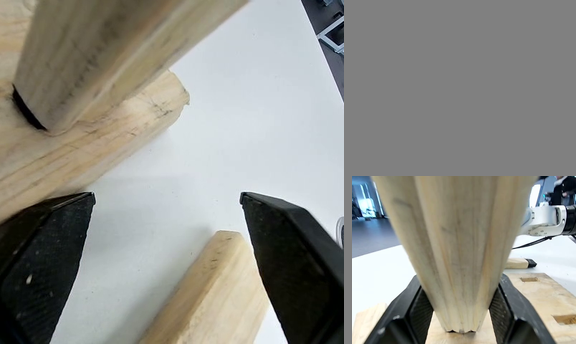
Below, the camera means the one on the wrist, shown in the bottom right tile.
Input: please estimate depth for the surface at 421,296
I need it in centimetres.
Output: 6.9 centimetres from the camera.
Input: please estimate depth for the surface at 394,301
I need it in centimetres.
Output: 6.8 centimetres from the camera.
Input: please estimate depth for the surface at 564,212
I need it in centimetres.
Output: 24.6 centimetres from the camera.
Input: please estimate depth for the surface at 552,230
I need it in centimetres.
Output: 26.2 centimetres from the camera.
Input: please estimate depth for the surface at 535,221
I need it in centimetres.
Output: 24.6 centimetres from the camera.
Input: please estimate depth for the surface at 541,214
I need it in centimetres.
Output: 24.3 centimetres from the camera.
